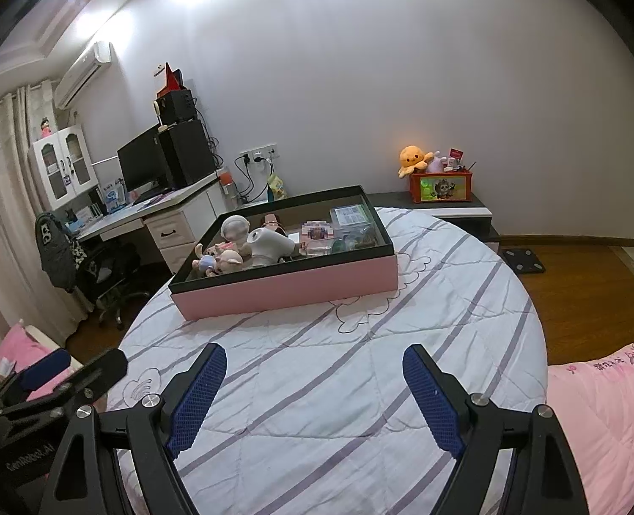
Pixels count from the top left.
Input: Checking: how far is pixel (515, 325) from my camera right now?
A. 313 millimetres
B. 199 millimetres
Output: B. 199 millimetres
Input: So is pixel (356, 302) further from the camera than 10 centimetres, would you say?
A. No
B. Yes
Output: B. Yes
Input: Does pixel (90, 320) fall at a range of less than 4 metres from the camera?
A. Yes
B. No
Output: A. Yes
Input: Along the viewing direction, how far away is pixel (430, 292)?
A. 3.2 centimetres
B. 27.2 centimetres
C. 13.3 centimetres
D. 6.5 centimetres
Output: B. 27.2 centimetres
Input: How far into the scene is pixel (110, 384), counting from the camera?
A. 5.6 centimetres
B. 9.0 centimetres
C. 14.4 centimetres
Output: B. 9.0 centimetres
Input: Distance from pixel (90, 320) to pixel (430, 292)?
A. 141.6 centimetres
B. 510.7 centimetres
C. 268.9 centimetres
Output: C. 268.9 centimetres
